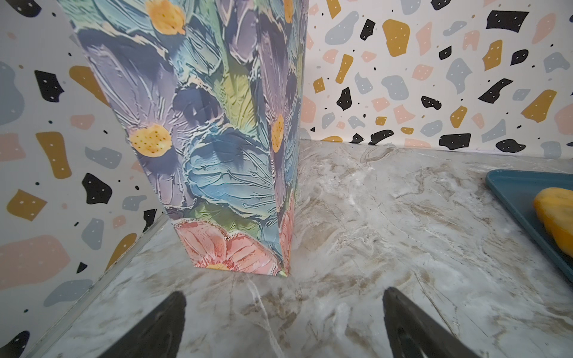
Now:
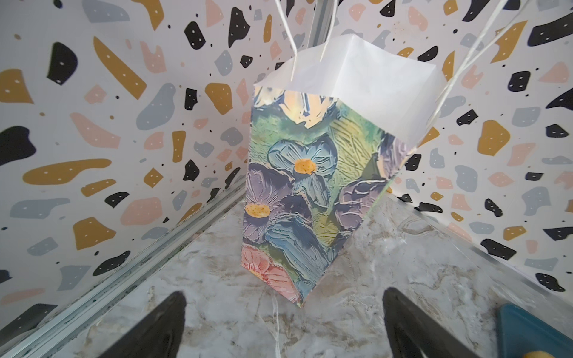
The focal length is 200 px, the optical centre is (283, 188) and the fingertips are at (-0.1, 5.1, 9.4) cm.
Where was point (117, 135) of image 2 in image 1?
out of view
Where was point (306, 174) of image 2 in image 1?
[178, 35]
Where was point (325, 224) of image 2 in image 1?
[237, 94]
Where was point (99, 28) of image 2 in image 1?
out of view
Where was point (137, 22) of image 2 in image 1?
out of view
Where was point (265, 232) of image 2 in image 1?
[186, 181]
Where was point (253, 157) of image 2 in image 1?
[77, 16]
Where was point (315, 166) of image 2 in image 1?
[182, 12]
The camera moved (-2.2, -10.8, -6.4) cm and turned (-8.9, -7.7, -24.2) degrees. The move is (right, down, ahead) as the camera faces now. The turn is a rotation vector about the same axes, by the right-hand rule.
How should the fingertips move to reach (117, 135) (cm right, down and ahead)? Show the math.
Match in image 1: out of view, so can't triangulate
Depth by eye ≈ 23.2 cm
Right of the camera ≈ -19.3 cm
Down from the camera ≈ -5.8 cm
Offset = (right, down, depth) - fingertips = (-19.3, -5.8, 23.2) - (-0.1, 5.1, 9.4) = (-19.2, -10.9, 13.8) cm
Between the fingers? no
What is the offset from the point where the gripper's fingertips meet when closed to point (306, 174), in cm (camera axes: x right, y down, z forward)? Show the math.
Match in image 1: (178, 35)
Lens distortion: small
Corrected for the turn = (178, 35) rotated by (8.9, 7.7, 24.2) degrees = (281, -42)
Parallax in y = -42 - 174 = -216 px
Pixels from centre = -42 - 188 = -230 px
Depth = (focal length × move down - pixels from centre × move ahead) / parallax = (200 × (-10.8) - (-230) × (-6.4)) / (-216) = (-2160 - 1472) / (-216) = -3632 / (-216) = 16.8 cm
Right of the camera = (x - centre x) × depth / focal length = (306 - 283) × 16.8 / 200 = 1.9 cm
Down from the camera = (y - centre y) × depth / focal length = (174 - 188) × 16.8 / 200 = -1.2 cm
Offset = (right, down, depth) - fingertips = (1.9, -1.2, 16.8) - (-0.1, 5.1, 9.4) = (2.0, -6.3, 7.4) cm
Between the fingers? no
